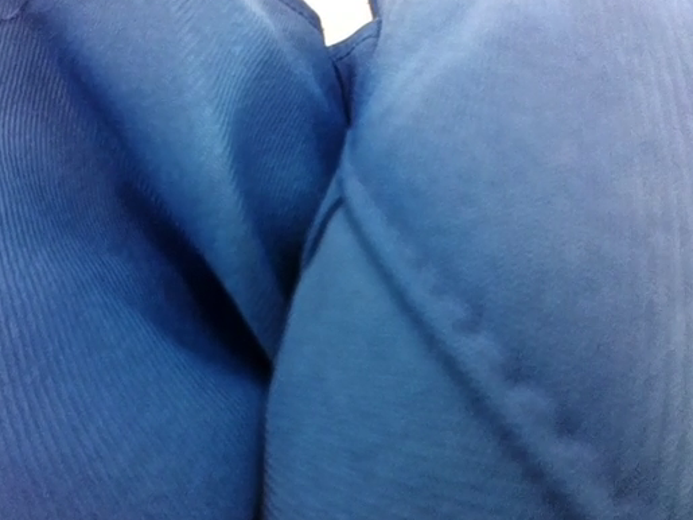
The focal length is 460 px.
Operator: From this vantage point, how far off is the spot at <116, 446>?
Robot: about 2 inches
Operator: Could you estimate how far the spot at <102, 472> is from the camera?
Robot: about 2 inches
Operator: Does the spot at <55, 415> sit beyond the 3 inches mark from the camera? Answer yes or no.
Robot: no
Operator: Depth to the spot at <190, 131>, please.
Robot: about 3 inches
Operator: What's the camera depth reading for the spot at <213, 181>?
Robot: about 3 inches
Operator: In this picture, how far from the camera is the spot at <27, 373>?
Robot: about 2 inches
